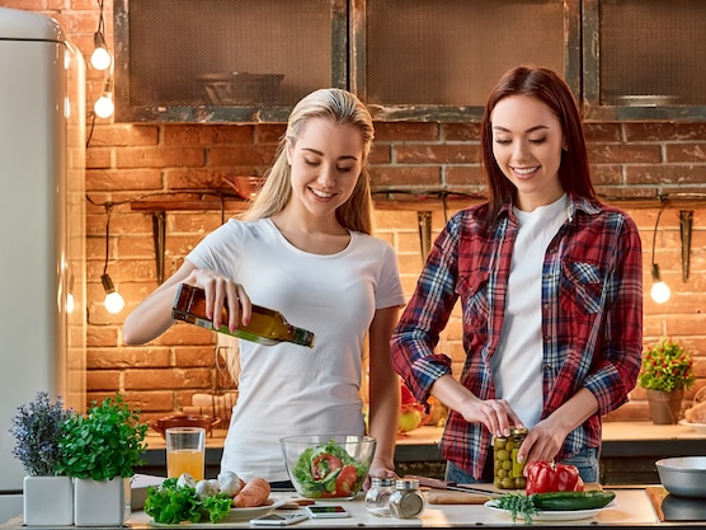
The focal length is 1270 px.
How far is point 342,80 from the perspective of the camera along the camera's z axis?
4.20 metres

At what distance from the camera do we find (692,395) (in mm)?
4485

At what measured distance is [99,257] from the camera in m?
4.45

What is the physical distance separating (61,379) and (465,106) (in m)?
1.58

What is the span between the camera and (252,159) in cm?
444

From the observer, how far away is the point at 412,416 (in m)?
4.07

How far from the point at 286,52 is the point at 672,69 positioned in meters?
1.30

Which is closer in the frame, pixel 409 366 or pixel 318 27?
pixel 409 366

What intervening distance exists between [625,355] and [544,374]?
0.59 ft

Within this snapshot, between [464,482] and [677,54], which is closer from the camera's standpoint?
[464,482]

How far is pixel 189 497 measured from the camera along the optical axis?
6.91 ft

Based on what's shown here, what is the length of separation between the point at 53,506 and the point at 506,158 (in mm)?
1185

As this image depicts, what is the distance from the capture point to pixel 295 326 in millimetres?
2701

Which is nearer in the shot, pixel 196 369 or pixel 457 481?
pixel 457 481

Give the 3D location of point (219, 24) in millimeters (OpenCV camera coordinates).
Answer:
(-445, -798, 4233)

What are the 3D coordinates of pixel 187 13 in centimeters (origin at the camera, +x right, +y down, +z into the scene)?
(-55, -83, 423)

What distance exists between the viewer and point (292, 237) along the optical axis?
2840mm

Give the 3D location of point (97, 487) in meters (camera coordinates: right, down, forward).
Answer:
(-0.42, 0.37, 2.10)

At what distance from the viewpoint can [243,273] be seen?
279 centimetres

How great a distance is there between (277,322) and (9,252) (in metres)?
1.54

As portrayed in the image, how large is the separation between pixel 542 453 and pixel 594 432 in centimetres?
27
